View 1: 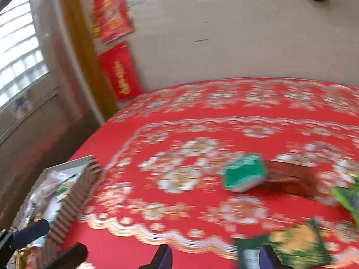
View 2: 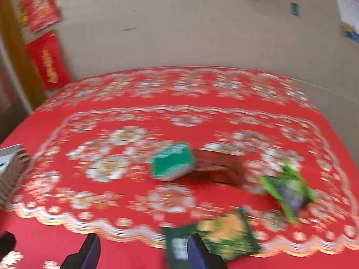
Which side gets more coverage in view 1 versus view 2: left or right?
left

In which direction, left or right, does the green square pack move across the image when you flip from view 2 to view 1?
right

